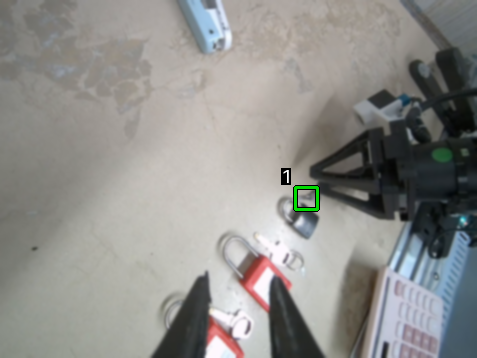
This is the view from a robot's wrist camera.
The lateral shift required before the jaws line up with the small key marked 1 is 9.2 centimetres to the right.
